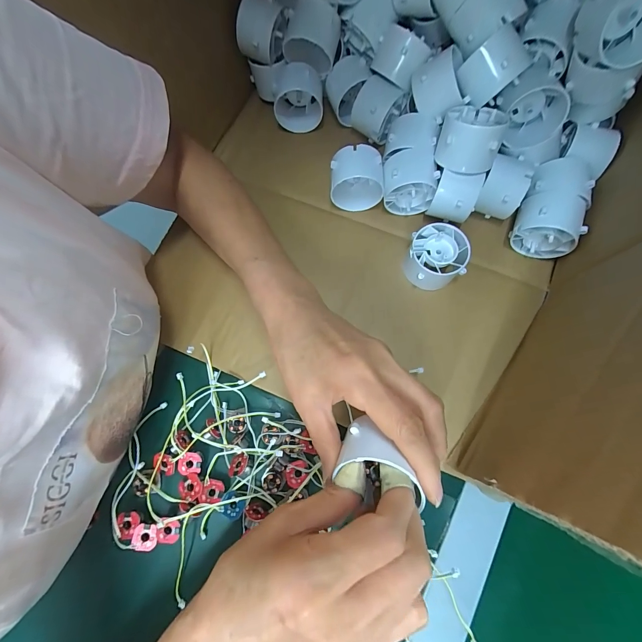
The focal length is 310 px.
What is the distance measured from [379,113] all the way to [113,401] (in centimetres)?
32.0

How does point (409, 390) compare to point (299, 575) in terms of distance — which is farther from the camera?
point (409, 390)

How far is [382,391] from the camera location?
16.1 centimetres

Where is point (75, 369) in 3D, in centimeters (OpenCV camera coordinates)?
(-13.0, 2.6, 16.6)

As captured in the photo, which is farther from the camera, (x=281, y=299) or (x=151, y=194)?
(x=151, y=194)

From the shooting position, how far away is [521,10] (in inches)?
9.38

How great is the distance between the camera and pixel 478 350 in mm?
273

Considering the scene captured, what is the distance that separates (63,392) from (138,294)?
3.32 inches

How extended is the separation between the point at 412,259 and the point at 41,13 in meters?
0.270

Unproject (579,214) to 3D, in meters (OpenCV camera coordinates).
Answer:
(0.212, -0.088, 0.257)

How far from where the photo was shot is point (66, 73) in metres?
0.167

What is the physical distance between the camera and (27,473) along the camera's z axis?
0.167 m

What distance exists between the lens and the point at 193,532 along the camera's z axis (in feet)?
0.851

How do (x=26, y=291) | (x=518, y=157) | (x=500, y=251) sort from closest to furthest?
(x=26, y=291) < (x=518, y=157) < (x=500, y=251)

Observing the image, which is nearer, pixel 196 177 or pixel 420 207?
pixel 196 177

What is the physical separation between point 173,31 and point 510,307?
1.258ft

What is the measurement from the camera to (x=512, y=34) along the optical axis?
23.9 cm

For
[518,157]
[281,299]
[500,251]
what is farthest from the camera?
[500,251]

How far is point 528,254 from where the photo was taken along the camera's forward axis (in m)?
0.295

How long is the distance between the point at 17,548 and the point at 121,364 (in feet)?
0.343

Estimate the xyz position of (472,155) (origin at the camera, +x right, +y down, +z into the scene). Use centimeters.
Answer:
(12.2, -13.4, 25.4)

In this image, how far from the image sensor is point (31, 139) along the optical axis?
159 millimetres

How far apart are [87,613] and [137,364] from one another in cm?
22.6
